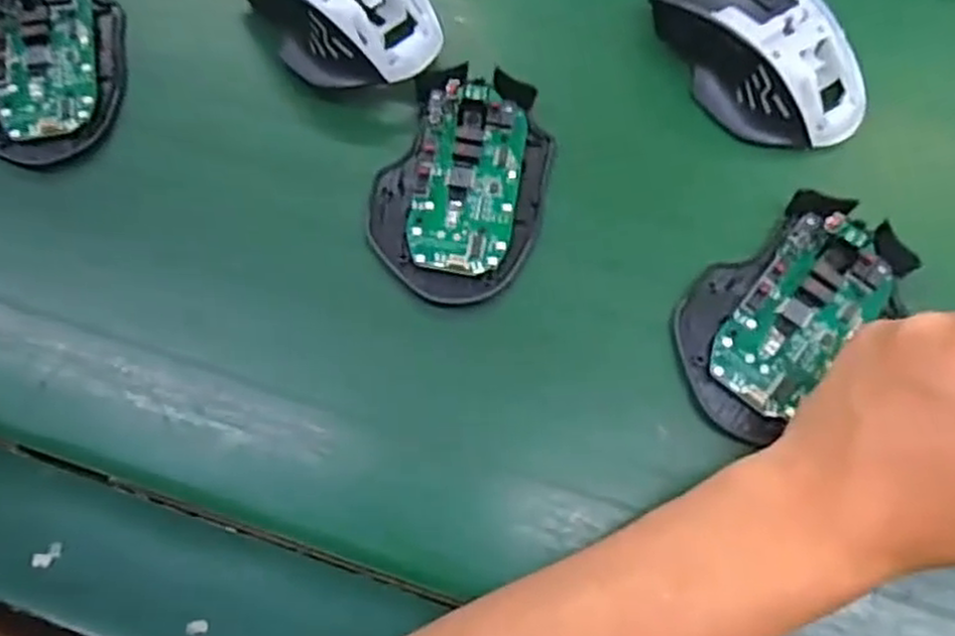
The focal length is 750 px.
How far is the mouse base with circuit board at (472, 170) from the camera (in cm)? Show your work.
Edge pixels: (463, 62), (463, 305)
Real size ≈ 11.0 cm
Size in the image = 305 - 62 = 243 px
Distance = focal length · real size / size in the image = 750 · 11.0 / 243 = 34.0 cm
